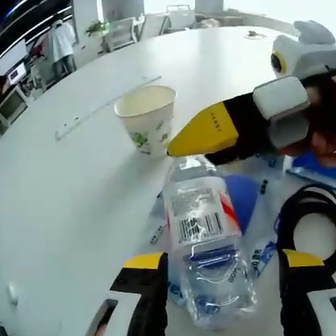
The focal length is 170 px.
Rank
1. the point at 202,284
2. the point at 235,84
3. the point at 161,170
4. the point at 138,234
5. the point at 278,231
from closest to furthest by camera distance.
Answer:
the point at 202,284
the point at 278,231
the point at 138,234
the point at 161,170
the point at 235,84

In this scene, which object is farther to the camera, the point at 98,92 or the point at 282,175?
the point at 98,92

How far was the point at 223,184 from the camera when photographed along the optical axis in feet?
0.42

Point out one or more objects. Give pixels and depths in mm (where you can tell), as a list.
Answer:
- round white table [45, 216]
- coiled black cable [318, 216]
- thin ruler-like strip [103, 109]: 357 mm
- clear plastic water bottle [203, 232]
- paper cup [147, 117]: 177 mm
- blue packet [326, 170]

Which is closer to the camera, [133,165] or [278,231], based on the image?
[278,231]

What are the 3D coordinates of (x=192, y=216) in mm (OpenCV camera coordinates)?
(16, 33, 116)

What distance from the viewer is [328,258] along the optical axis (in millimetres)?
109

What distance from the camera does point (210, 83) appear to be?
0.35 metres

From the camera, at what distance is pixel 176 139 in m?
0.11

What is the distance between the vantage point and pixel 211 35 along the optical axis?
2.378 feet

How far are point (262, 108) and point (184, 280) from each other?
0.13 metres

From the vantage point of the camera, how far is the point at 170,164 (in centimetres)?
23.0

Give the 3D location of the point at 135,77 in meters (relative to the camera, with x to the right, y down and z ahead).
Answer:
(-0.105, -0.247, 0.435)

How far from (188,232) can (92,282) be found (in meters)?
0.14

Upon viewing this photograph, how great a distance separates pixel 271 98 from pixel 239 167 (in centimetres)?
12.7

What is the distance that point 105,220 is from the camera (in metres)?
0.20

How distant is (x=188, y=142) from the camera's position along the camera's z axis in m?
0.10
